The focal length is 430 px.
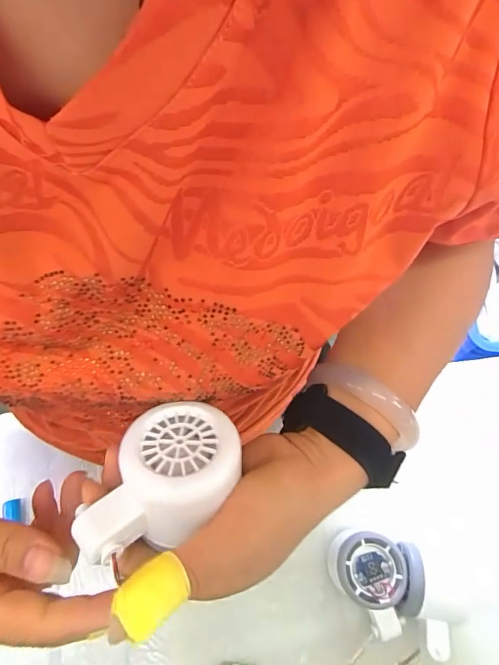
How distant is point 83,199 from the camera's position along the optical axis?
15.7 centimetres

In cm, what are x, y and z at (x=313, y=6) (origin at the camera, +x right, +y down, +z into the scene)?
(1.8, -9.3, 11.9)

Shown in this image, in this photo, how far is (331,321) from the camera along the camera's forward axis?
0.650 ft

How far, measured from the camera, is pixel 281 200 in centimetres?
15.2

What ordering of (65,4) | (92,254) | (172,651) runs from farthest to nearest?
(172,651)
(92,254)
(65,4)

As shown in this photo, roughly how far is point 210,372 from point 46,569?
0.115 metres

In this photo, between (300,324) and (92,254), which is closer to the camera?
(92,254)

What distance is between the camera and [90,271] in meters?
0.170

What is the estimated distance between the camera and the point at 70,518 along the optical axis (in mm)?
247

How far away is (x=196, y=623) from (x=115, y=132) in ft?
1.380

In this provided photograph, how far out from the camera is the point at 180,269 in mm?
179

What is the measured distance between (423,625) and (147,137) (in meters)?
0.437

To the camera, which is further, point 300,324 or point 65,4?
point 300,324

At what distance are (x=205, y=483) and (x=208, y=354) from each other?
0.191 feet

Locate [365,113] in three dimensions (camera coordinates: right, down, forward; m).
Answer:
(0.039, -0.073, 0.143)

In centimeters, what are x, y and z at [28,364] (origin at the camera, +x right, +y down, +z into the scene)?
(-10.5, 1.5, 20.1)

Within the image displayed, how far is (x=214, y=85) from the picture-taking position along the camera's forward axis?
12.8 cm

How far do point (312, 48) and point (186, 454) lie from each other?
0.552 feet

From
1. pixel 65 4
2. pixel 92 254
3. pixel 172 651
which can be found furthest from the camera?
pixel 172 651

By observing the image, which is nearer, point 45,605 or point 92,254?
point 92,254

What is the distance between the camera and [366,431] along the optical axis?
0.250 metres

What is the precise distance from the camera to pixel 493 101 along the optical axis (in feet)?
0.496

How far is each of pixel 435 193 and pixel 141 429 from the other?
16.8 centimetres
